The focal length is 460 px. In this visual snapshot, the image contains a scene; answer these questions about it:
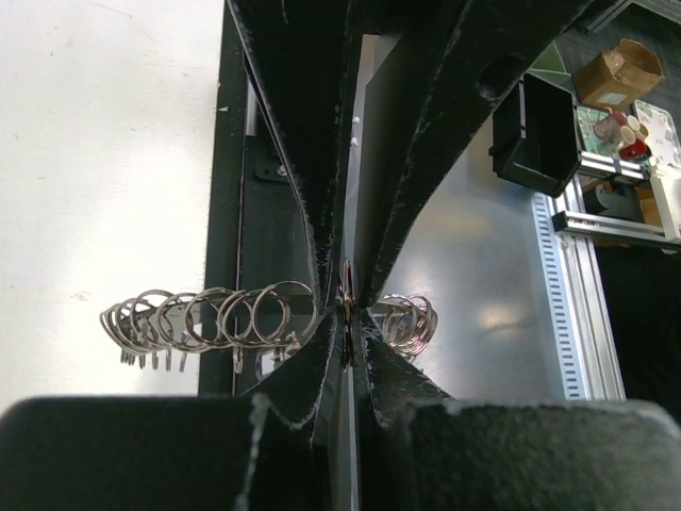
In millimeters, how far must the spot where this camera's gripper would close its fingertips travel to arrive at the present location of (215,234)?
403

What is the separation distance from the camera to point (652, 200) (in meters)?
0.852

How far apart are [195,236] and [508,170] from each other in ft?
1.524

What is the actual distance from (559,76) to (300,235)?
55.5 centimetres

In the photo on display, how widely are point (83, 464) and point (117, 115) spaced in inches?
22.59

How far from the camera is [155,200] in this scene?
510 mm

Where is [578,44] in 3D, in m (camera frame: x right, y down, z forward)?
(1.314, -1.166, 2.493)

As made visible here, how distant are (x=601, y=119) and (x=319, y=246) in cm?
271.7

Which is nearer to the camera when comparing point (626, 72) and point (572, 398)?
point (572, 398)

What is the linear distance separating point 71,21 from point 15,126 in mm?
152

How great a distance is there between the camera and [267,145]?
58.3 cm

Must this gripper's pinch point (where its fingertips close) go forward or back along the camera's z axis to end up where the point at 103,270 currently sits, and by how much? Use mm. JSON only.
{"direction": "forward", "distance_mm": 318}

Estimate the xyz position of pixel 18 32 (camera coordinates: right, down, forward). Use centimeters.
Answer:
(-35.3, -24.4, 51.6)

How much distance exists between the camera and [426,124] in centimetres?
9.0

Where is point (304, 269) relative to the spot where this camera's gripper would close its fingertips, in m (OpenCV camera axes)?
(-0.046, -0.003, 0.401)

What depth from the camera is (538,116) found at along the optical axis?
0.771m

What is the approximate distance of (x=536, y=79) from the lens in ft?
2.347

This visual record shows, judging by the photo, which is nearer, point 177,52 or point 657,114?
point 177,52

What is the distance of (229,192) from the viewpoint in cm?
54.7

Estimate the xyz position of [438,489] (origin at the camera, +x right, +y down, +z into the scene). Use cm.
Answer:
(0.6, 1.5, 2.9)

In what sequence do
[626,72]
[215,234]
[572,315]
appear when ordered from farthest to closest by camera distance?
[626,72] → [572,315] → [215,234]

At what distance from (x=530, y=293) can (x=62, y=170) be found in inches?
24.49

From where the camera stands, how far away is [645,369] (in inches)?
32.54

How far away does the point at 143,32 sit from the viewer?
57.2 centimetres

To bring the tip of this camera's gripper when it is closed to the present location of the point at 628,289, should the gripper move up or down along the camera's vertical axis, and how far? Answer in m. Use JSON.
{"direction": "down", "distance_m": 0.043}

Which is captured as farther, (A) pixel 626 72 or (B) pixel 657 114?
(B) pixel 657 114

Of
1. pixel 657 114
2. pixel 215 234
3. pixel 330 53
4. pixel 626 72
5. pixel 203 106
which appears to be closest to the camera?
pixel 330 53
